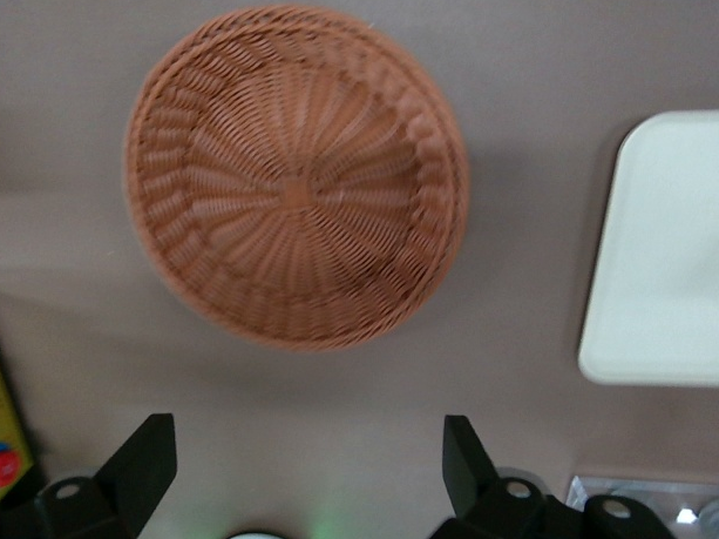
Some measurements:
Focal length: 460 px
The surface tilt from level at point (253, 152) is 1°.
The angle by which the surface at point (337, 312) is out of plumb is 42°.
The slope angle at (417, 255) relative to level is 56°.
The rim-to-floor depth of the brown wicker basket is 4.5 centimetres.
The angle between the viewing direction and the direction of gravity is 23°.
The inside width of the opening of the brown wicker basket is 27.4 centimetres.
